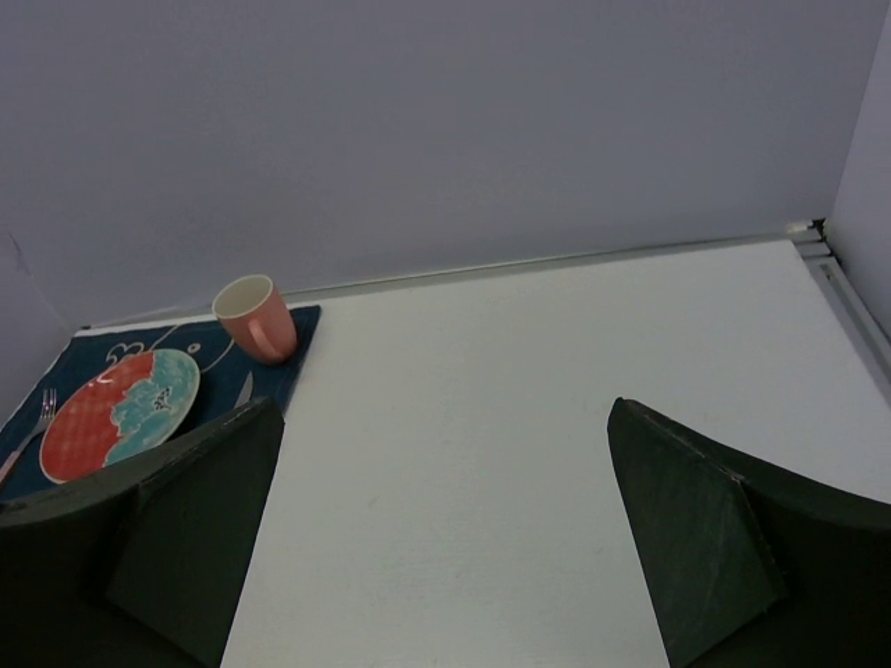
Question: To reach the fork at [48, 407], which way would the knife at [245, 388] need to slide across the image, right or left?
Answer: left

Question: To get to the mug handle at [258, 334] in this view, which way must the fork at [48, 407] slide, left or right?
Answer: right

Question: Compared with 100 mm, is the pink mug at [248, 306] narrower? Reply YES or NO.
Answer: YES

